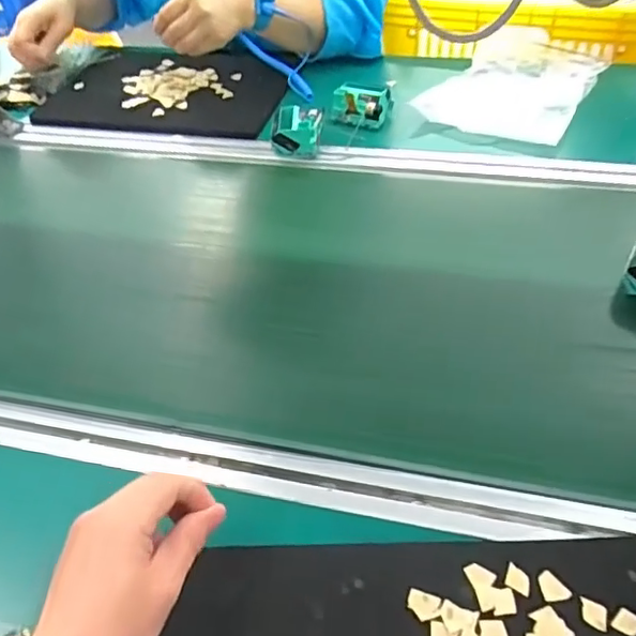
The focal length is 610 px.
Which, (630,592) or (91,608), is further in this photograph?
(630,592)

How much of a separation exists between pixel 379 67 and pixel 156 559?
870 mm

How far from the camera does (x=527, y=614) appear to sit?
1.175 ft

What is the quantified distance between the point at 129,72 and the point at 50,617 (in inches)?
33.59

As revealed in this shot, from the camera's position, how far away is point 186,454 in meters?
0.48

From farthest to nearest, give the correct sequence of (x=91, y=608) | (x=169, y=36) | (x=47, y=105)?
(x=47, y=105), (x=169, y=36), (x=91, y=608)

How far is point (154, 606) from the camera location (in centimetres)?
32.3

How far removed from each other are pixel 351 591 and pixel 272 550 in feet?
0.19

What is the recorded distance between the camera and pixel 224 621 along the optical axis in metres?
0.37

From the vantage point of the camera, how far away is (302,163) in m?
0.77

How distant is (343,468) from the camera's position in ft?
1.56

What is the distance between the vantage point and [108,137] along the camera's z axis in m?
0.84

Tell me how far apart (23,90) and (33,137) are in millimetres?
107

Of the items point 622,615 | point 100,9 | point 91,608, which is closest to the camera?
point 91,608

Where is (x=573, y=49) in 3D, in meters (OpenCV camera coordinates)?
(0.405, -0.426, 0.964)

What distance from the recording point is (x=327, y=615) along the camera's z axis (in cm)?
36.7

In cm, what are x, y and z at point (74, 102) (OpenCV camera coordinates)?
(-35.9, -31.8, 89.4)

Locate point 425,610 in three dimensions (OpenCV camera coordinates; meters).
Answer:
(0.064, 0.175, 0.363)

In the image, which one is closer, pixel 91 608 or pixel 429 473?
pixel 91 608

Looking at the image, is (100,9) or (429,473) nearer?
(429,473)

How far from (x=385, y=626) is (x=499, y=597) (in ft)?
0.23

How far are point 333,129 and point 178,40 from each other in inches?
9.30

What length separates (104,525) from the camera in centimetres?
32.9
